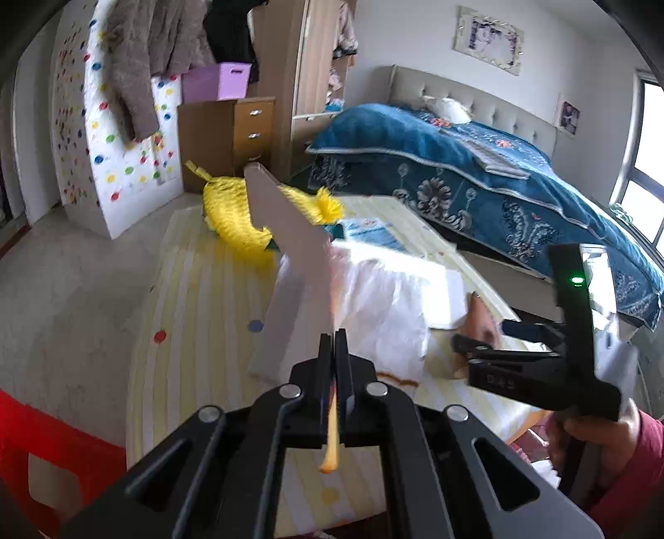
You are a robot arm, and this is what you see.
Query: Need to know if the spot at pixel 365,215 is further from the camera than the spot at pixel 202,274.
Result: Yep
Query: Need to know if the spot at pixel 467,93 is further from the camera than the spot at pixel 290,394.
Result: Yep
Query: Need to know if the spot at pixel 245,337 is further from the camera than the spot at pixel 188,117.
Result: Nope
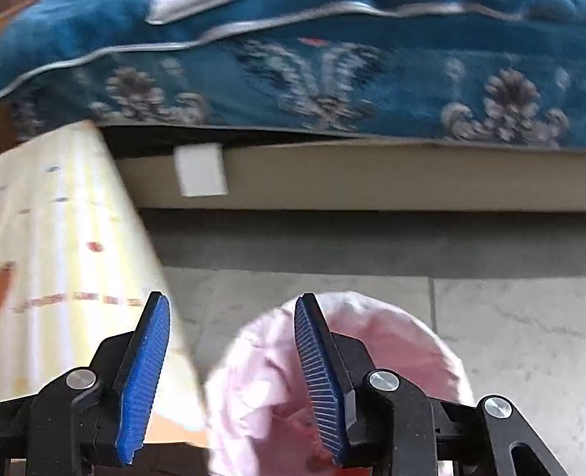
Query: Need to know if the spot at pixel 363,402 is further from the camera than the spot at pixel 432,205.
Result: Nope
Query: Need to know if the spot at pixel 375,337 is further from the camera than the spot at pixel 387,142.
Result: Nope
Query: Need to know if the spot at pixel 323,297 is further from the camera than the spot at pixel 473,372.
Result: Nope
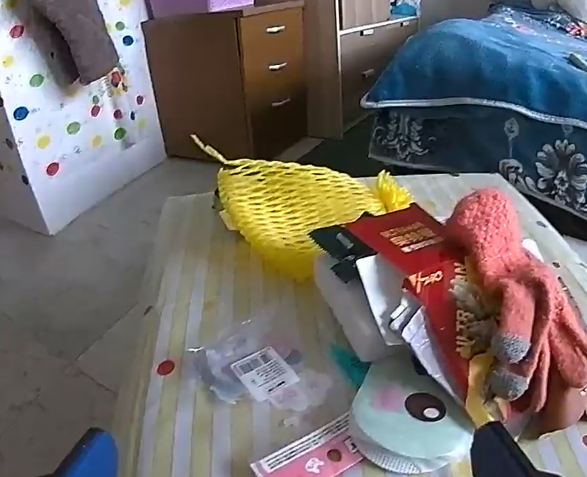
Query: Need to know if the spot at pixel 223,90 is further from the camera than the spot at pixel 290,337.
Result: Yep
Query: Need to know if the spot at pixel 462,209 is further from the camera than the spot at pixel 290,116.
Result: Nope
